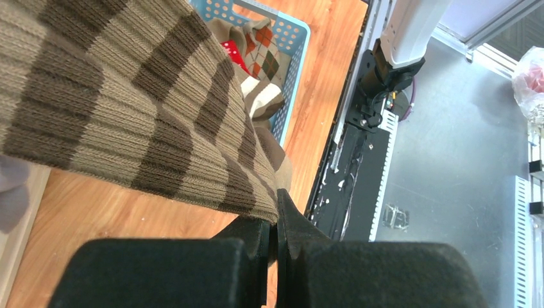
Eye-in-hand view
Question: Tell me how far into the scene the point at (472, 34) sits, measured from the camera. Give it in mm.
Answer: 723 mm.

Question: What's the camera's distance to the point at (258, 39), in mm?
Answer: 497 mm.

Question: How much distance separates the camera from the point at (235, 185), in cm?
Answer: 8.5 cm.

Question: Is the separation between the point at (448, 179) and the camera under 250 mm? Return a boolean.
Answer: False

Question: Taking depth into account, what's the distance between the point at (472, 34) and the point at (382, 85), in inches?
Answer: 16.2 in.

